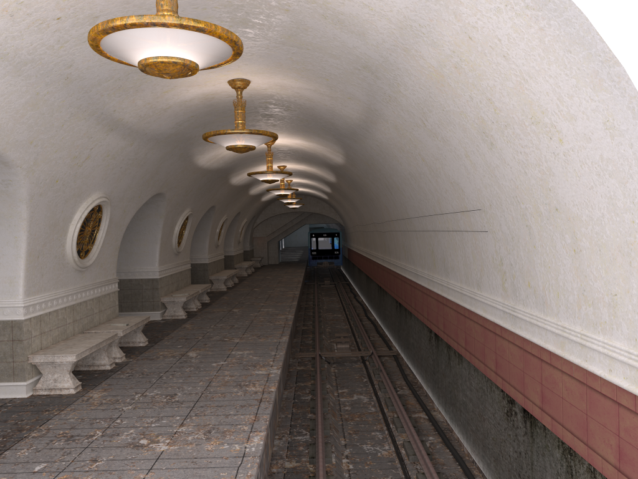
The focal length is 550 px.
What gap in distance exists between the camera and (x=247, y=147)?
7236 mm

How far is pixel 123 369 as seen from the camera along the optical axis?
823 cm

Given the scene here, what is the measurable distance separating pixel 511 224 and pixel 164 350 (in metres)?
6.61

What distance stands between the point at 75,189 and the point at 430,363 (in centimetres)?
648

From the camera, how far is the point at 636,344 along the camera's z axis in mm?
3296

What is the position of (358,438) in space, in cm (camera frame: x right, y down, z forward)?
(59, 299, 830)

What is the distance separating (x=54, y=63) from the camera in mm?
5083

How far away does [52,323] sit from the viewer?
7677mm

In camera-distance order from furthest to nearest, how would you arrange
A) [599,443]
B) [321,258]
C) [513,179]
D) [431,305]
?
[321,258] → [431,305] → [513,179] → [599,443]

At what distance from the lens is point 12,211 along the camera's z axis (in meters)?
6.61

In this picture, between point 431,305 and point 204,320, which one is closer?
point 431,305

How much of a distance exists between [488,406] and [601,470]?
2.82 meters

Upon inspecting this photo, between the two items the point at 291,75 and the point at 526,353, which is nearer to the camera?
the point at 526,353

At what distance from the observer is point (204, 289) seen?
49.9 feet

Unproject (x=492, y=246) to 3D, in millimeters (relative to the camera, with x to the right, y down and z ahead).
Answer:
(1796, 74, 5720)

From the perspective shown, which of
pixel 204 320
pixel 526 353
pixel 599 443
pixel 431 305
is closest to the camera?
pixel 599 443

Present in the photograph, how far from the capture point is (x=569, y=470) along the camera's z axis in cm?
448

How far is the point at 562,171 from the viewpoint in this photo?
144 inches

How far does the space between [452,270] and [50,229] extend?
547 cm

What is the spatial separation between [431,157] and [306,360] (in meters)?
7.56

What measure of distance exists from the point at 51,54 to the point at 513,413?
18.5 ft

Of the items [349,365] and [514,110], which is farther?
[349,365]

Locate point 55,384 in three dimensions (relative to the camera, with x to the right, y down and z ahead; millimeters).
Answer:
(-3358, 1848, 7048)
